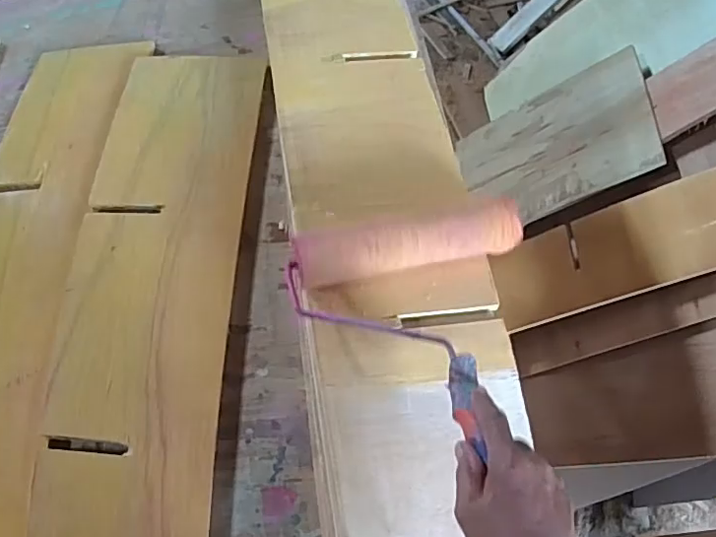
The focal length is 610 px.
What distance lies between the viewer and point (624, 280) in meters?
1.17

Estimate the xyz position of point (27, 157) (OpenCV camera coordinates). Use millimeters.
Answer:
(-454, -181, 758)

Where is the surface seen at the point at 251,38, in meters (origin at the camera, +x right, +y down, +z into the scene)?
(-0.158, -0.369, 0.898)

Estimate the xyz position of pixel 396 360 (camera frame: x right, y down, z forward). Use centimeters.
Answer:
(3.8, 9.1, 59.7)

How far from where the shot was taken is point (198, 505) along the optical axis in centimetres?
56.3

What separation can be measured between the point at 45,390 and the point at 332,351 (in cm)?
32.4

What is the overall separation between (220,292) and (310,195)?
14.9 cm

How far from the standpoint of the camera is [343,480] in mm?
534

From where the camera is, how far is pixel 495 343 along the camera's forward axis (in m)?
0.61

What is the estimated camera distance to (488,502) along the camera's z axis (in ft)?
1.30

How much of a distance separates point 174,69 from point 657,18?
1.18 m

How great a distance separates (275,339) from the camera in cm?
66.8

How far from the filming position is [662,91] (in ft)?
3.99

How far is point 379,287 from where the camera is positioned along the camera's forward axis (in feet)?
2.06

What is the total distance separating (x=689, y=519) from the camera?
1318mm

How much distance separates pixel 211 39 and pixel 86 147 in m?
0.28
